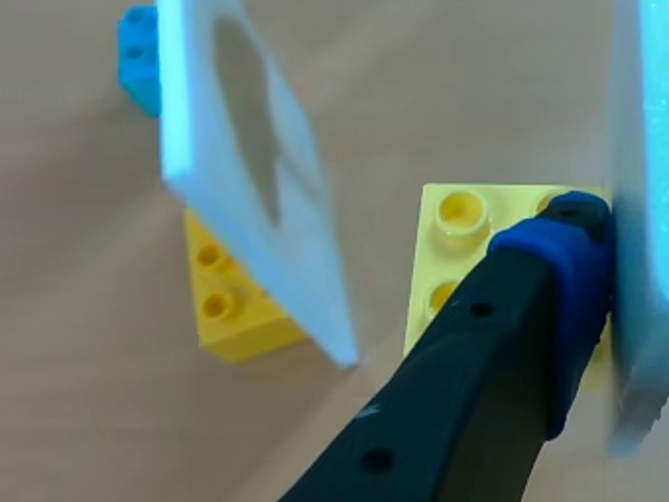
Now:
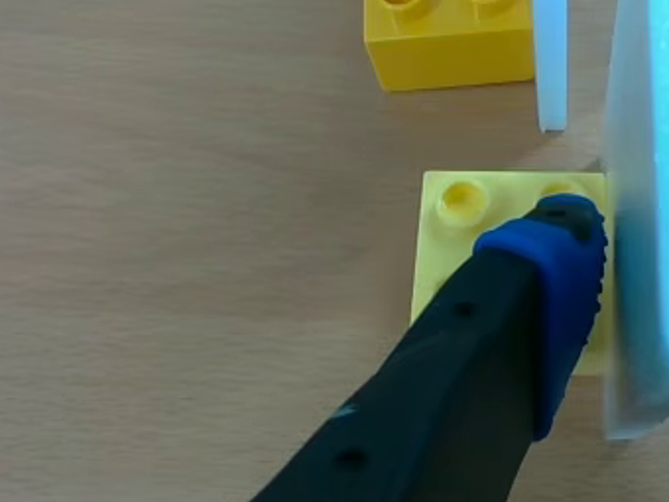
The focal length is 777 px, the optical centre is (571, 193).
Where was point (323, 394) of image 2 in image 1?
out of view
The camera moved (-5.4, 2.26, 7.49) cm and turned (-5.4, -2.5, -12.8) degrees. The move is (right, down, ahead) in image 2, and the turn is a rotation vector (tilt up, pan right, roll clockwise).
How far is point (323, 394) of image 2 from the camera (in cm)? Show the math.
Same point in image 1: out of view, so can't triangulate
Depth ≈ 13.5 cm
